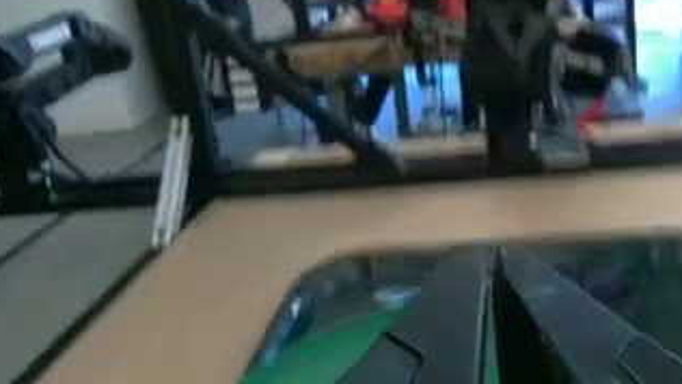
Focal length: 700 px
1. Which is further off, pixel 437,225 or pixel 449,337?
Pixel 437,225.
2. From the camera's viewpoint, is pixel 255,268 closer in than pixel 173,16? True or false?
True.
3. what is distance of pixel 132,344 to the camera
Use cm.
58.4 centimetres.
